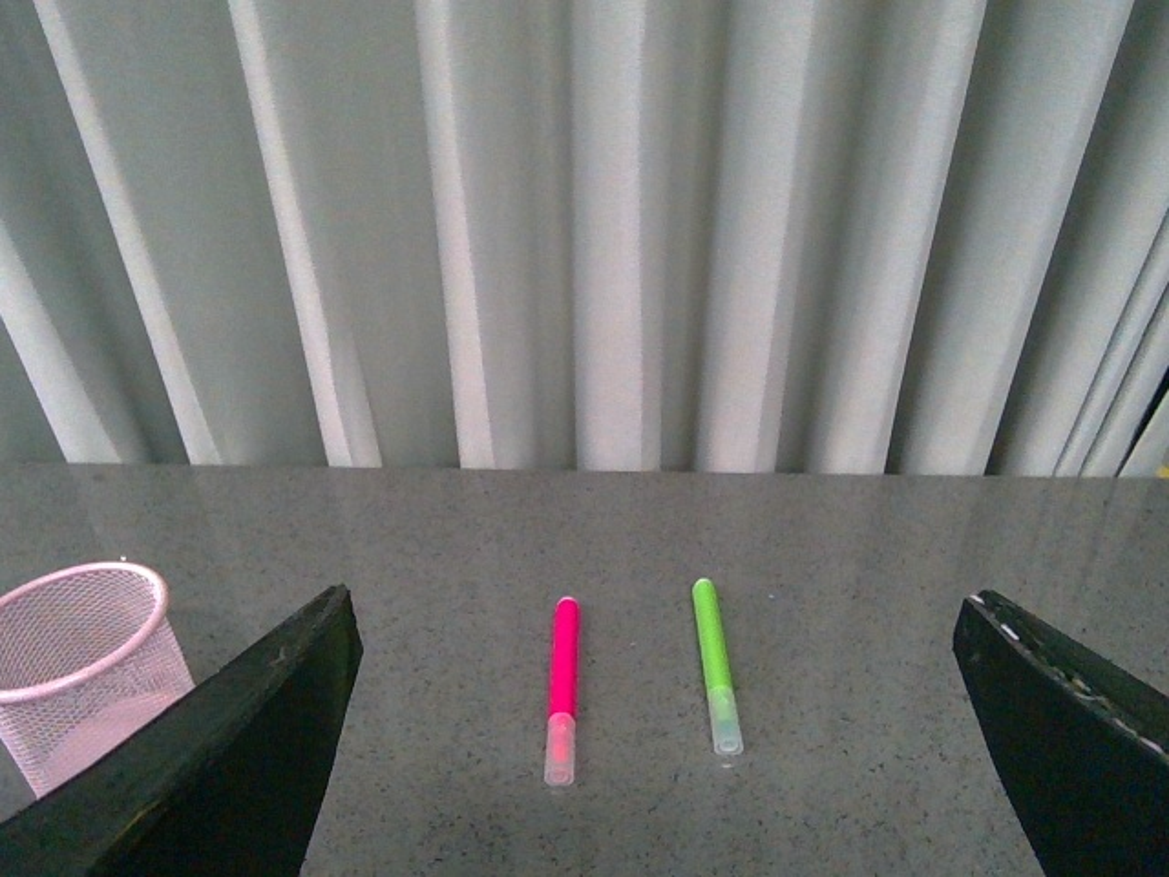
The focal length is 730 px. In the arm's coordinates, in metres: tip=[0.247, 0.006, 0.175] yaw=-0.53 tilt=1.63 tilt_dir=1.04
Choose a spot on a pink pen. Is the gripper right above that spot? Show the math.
Pink pen: pixel (561, 686)
Where the gripper would land: below the image
Gap right in the image ~ -0.029 m
Gap up in the image ~ 0.234 m
Image right, in the arm's axes = (cos(yaw), sin(yaw)) = (cos(-0.53), sin(-0.53)) = (0.863, -0.506)
Image up, in the arm's axes = (-sin(yaw), cos(yaw)) = (0.506, 0.863)
Move = gap right * image right + gap up * image up = -0.029 * (0.863, -0.506) + 0.234 * (0.506, 0.863) = (0.093, 0.217) m
New position = tip + move = (0.247, 0.006) + (0.093, 0.217) = (0.340, 0.223) m
Length of the move = sqrt(0.093**2 + 0.217**2) = 0.236 m
Lined up (within 0.02 m)? 0.236 >= 0.02, so no
